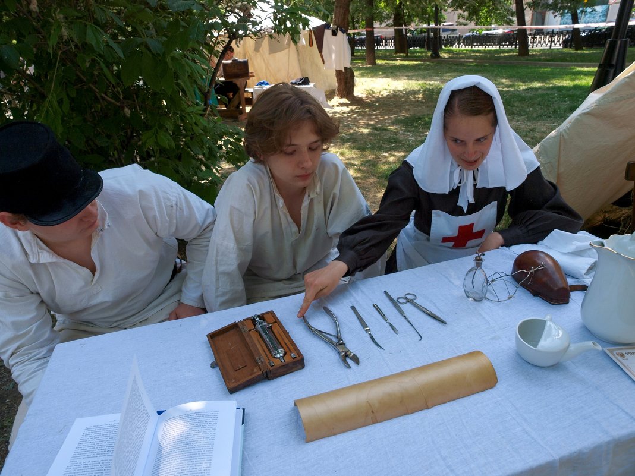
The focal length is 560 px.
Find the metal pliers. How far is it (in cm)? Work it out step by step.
Position in the image: (333, 342)
Opposite edges: (302, 317), (357, 364)
Size in the image = sqrt((357 - 302)^2 + (364 - 317)^2) = 72 px
Real size: about 15.5 cm
Distance = focal length * real size / size in the image = 560 * 15.5 / 72 = 120.6 cm
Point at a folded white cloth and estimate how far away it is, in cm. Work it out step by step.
Position in the image: (568, 252)
Opposite edges: (509, 246), (596, 261)
Size in the image = sqrt((596 - 509)^2 + (261 - 246)^2) = 88 px
Real size: about 23.4 cm
Distance = focal length * real size / size in the image = 560 * 23.4 / 88 = 148.9 cm
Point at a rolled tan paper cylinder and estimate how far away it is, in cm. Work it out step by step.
Position in the image: (394, 394)
Opposite edges: (302, 421), (493, 367)
Size in the image = sqrt((493 - 302)^2 + (421 - 367)^2) = 198 px
Real size: about 37.1 cm
Distance = focal length * real size / size in the image = 560 * 37.1 / 198 = 104.9 cm
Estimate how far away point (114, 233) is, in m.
1.540
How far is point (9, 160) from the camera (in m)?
1.196
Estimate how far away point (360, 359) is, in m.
1.175
